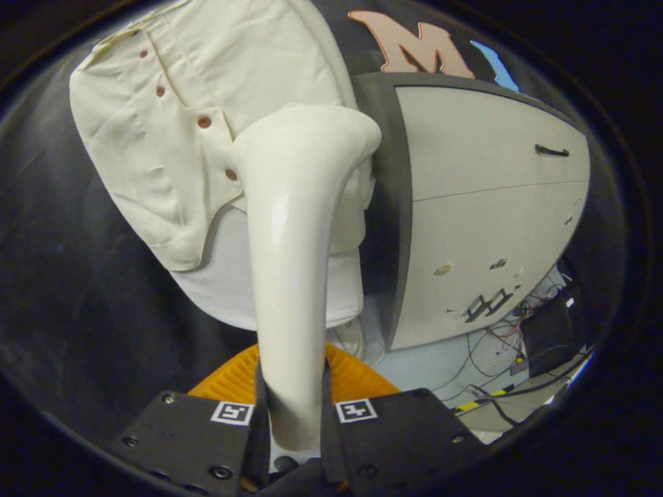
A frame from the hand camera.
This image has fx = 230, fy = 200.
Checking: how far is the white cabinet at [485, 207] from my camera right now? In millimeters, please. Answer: ~225 millimeters
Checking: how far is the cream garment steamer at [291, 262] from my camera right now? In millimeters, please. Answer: ~91 millimeters
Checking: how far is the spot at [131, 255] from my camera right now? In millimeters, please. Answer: ~368 millimeters
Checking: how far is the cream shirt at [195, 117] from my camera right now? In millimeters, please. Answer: ~155 millimeters
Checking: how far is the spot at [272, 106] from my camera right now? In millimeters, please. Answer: ~158 millimeters
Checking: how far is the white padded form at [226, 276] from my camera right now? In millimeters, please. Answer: ~308 millimeters
